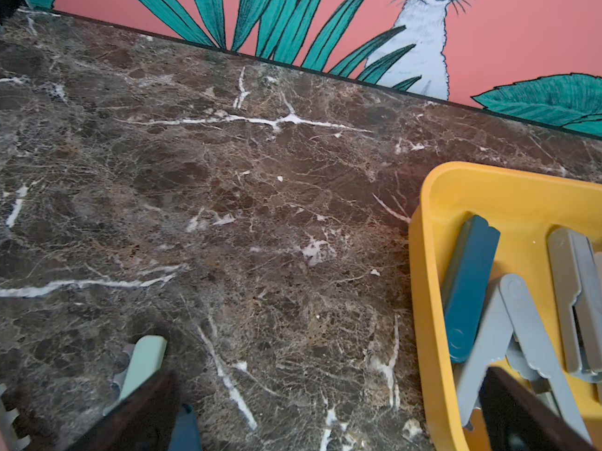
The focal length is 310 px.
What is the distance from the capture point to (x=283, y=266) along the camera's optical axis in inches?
11.77

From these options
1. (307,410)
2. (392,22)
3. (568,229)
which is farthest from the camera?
(392,22)

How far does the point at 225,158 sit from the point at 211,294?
0.139m

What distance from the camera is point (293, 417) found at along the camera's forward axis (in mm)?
248

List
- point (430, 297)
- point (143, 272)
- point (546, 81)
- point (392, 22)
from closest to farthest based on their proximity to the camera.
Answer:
1. point (430, 297)
2. point (143, 272)
3. point (392, 22)
4. point (546, 81)

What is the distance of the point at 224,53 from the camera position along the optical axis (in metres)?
0.413

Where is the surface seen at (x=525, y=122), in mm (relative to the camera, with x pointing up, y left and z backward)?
(147, -342, -439)

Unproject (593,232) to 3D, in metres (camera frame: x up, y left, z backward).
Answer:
(-0.008, -0.346, -0.341)

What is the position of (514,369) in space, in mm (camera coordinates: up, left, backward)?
(-121, -192, -273)

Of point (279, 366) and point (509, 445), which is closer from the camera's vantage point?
point (509, 445)

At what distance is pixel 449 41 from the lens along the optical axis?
0.391m

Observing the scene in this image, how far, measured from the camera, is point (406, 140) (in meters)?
0.386

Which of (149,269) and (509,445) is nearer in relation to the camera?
(509,445)

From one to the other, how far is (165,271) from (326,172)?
186 millimetres

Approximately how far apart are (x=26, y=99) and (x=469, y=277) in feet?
1.578

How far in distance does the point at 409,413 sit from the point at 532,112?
1.527 feet

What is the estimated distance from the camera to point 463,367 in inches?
9.98

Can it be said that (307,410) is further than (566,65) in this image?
No

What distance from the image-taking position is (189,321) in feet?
0.888

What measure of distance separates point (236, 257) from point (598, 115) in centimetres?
58.1

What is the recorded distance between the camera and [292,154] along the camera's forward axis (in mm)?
355

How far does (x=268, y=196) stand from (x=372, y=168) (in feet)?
0.414

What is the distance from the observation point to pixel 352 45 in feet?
1.364
